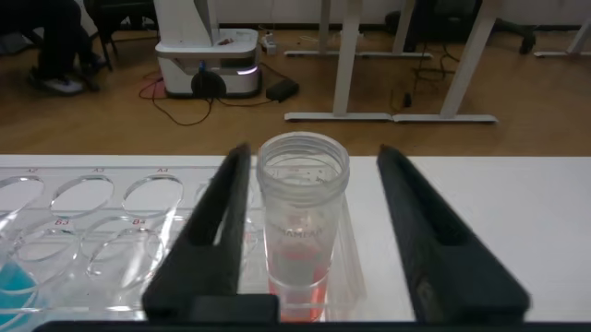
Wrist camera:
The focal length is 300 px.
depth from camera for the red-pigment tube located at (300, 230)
0.10 m
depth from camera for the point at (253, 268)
0.19 m
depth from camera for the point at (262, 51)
2.43 m
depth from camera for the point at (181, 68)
1.70 m
